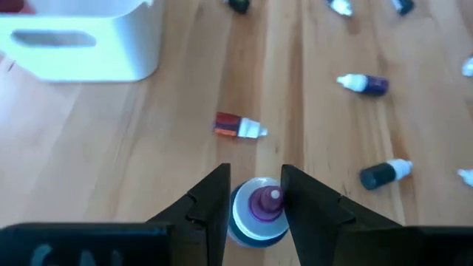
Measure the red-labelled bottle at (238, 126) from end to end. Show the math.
Physical span ≈ 4.9 cm
Endpoints: (215, 122), (267, 132)
Span in the image = sqrt((267 - 215)^2 + (132 - 122)^2) = 53 px
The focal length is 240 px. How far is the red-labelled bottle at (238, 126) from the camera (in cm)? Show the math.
Depth = focal length * physical span / span in the image = 240 * 4.9 / 53 = 22.2 cm
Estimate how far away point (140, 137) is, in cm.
22.0
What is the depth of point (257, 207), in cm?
9.1
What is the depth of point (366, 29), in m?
0.301
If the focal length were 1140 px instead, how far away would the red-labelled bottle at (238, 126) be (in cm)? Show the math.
Depth = focal length * physical span / span in the image = 1140 * 4.9 / 53 = 105.4 cm
